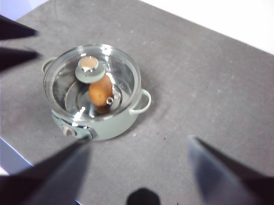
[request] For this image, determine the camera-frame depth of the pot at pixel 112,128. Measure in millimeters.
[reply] 474 mm
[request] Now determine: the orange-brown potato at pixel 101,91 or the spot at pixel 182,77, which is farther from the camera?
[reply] the spot at pixel 182,77
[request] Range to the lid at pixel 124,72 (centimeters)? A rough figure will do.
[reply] 54 cm
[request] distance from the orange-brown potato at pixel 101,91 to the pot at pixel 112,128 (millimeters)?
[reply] 103 mm
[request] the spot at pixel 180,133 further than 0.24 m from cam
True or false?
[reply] true
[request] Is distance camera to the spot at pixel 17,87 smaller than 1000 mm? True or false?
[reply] true
